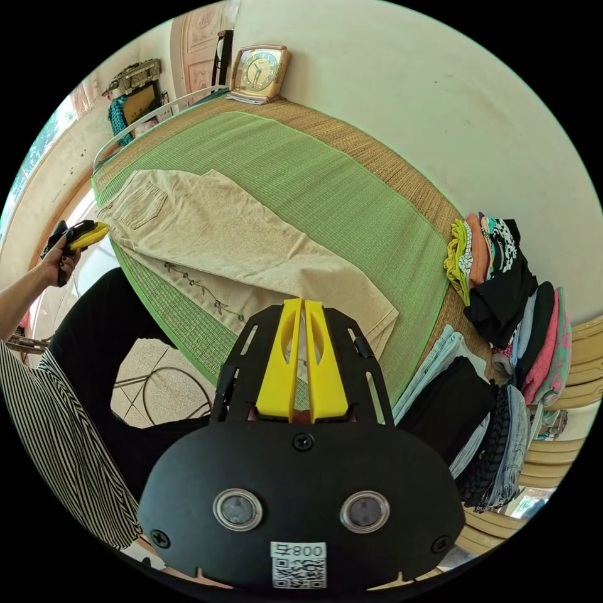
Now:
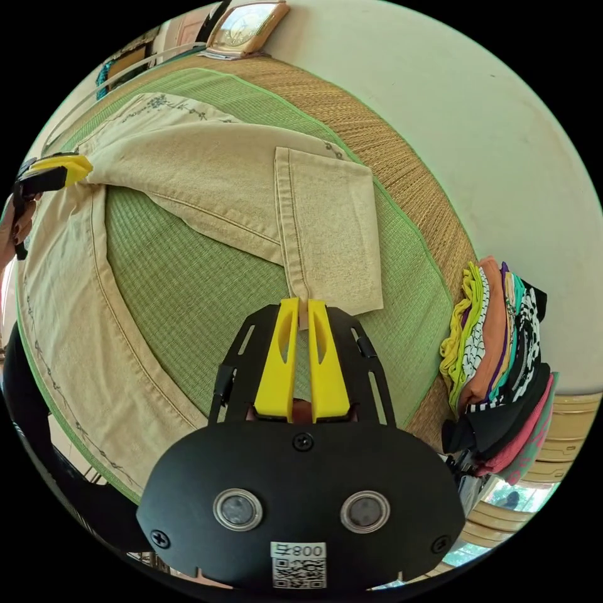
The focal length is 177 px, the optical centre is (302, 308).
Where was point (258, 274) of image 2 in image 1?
[337, 220]
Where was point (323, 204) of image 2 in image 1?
[356, 193]
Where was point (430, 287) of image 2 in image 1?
[425, 231]
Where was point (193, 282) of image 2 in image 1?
[308, 223]
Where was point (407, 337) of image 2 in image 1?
[417, 254]
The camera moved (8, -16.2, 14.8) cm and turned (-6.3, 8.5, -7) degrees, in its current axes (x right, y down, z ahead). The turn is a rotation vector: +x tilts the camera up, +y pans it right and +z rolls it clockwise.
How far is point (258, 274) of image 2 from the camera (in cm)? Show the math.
Match in image 1: (337, 220)
Lens distortion: too large to triangulate
Estimated depth ~ 14.9 cm
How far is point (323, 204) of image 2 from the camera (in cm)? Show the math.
Match in image 1: (356, 193)
Lens distortion: too large to triangulate
Estimated depth ~ 17.1 cm
